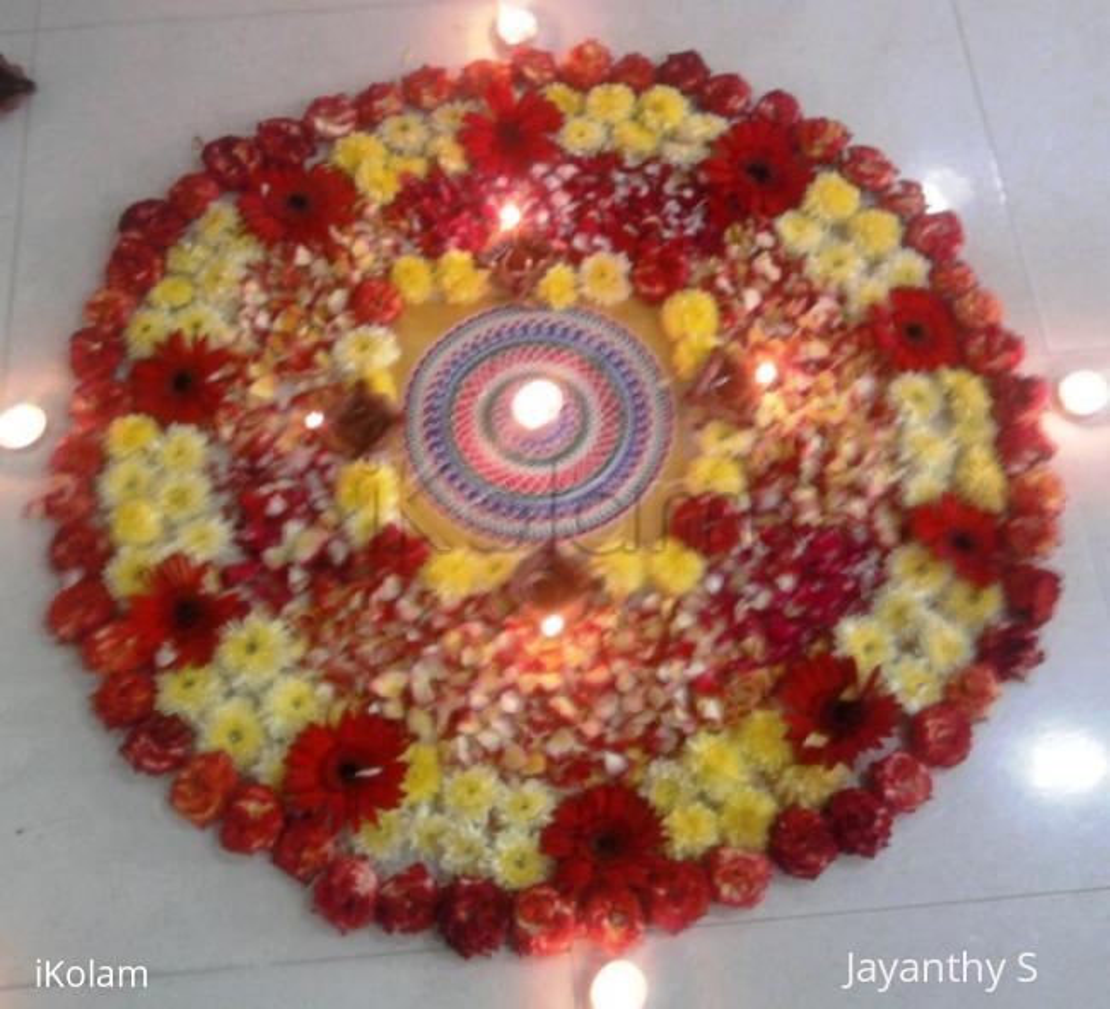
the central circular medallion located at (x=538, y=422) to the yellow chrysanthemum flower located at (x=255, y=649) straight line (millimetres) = 256
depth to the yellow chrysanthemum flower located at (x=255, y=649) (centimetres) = 122.0
